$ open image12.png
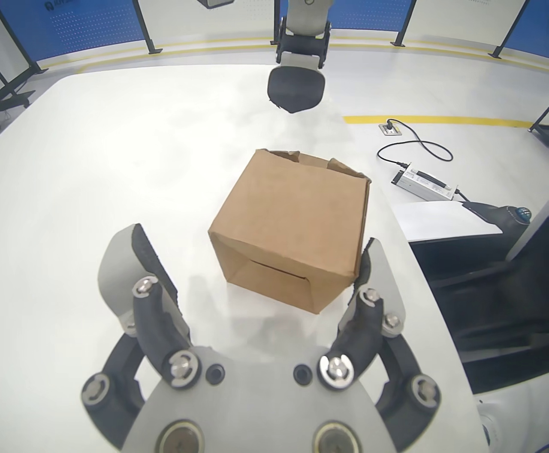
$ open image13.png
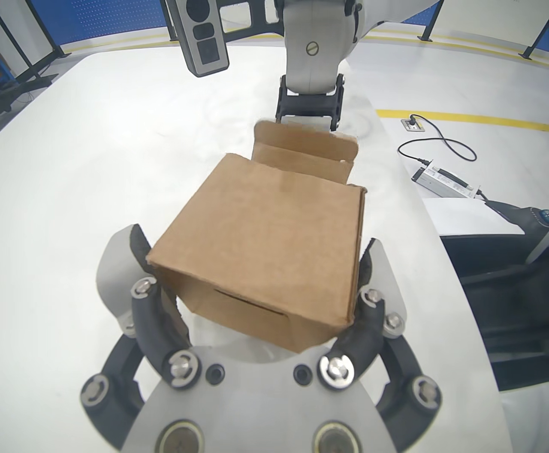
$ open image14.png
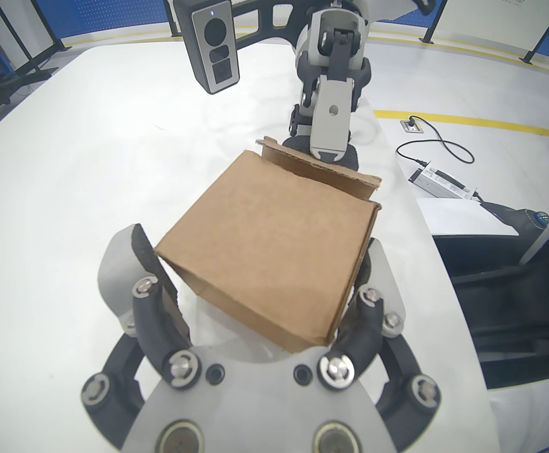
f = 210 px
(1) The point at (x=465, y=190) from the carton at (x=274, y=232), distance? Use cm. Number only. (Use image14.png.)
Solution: 126.4
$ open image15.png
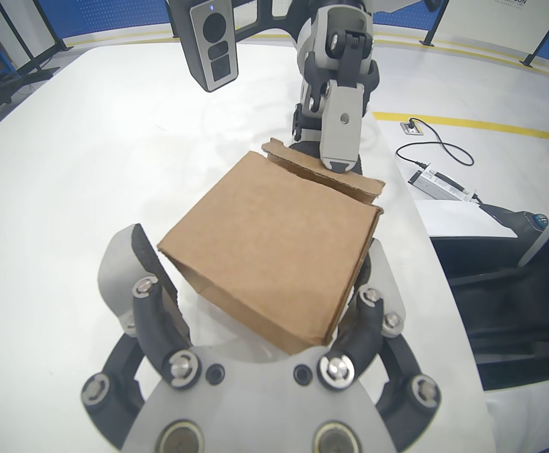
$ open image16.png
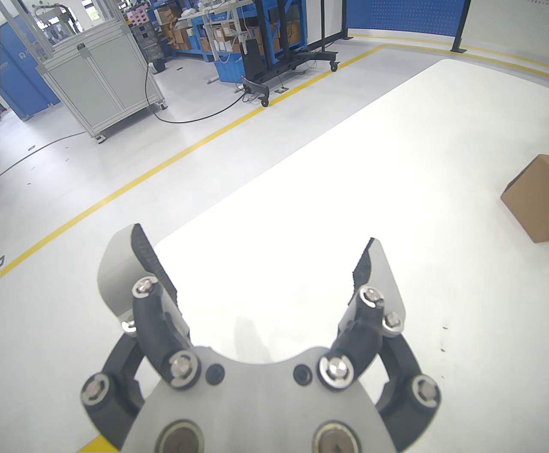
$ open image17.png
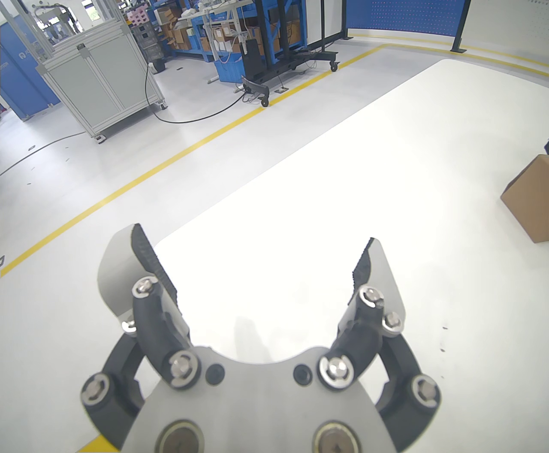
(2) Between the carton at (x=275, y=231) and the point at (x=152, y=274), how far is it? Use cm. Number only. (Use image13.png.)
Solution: 5.6
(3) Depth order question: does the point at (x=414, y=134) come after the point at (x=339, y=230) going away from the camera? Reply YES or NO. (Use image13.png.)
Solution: YES
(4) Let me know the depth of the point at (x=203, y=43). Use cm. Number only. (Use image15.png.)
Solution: 13.5
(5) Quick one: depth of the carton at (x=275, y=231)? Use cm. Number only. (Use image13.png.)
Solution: 9.5
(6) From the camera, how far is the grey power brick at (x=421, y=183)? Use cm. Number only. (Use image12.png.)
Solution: 96.6
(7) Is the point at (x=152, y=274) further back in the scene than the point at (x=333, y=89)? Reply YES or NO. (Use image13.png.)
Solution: NO
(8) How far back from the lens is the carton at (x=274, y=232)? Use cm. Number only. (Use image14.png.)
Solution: 10.1
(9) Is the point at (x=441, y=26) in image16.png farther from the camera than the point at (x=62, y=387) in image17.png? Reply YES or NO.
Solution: YES
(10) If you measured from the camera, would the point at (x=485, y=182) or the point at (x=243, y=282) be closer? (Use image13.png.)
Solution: point at (x=243, y=282)
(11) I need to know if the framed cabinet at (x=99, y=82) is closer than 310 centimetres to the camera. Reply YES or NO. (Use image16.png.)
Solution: YES
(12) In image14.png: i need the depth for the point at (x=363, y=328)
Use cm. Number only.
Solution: 7.3
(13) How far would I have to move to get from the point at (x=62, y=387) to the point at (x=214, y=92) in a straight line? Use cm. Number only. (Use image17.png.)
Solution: 292.2
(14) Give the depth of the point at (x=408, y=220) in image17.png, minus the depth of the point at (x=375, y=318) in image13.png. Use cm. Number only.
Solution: 21.0
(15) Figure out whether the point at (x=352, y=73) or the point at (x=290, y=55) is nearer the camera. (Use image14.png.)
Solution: point at (x=352, y=73)
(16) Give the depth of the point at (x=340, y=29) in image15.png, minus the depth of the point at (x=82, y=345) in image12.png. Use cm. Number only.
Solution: -2.8
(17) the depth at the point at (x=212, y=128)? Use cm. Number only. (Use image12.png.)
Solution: 30.7
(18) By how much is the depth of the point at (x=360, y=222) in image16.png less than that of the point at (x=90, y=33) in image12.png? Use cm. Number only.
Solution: 171.9
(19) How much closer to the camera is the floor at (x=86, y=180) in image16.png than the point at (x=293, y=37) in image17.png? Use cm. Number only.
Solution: 64.7
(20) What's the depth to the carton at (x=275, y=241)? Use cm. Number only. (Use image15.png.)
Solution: 9.9
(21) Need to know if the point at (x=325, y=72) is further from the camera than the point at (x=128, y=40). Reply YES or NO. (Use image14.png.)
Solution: NO
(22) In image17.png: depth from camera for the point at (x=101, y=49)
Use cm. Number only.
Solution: 182.7
